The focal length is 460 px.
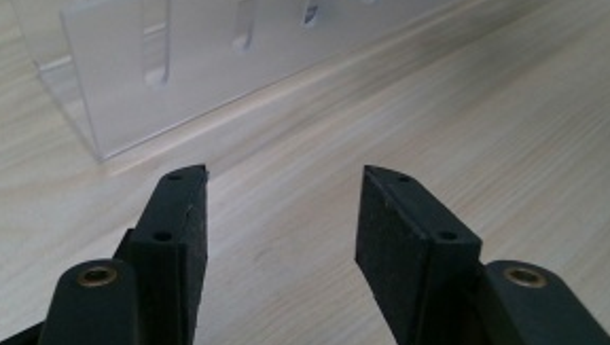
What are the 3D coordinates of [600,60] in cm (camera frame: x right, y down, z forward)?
(16.7, -6.3, 28.6)

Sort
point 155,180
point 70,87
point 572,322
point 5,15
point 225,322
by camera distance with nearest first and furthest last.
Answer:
point 572,322, point 225,322, point 155,180, point 70,87, point 5,15

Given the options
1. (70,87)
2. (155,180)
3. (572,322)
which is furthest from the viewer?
(70,87)

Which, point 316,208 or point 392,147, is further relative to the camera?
point 392,147

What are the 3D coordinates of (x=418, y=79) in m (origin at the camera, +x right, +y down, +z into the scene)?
(0.057, -0.047, 0.247)

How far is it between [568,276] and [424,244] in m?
0.137

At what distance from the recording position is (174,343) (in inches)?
2.98

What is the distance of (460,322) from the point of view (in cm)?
8.4

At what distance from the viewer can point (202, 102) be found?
0.196m

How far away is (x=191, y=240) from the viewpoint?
0.084 meters

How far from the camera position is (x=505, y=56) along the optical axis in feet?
0.894

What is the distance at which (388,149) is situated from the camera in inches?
8.39

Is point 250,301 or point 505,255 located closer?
point 250,301

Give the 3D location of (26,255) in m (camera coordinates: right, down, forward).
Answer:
(-0.098, 0.029, 0.150)

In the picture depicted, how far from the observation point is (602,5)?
325 mm

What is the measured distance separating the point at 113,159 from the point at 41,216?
3.6 cm

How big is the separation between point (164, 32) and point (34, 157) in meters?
0.075

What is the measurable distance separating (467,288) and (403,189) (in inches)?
1.02

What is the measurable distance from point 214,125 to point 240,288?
7.8 centimetres

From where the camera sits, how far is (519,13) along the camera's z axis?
30.3 centimetres

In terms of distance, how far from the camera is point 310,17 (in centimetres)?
20.8

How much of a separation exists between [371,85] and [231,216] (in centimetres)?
10.5

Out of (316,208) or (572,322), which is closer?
(572,322)
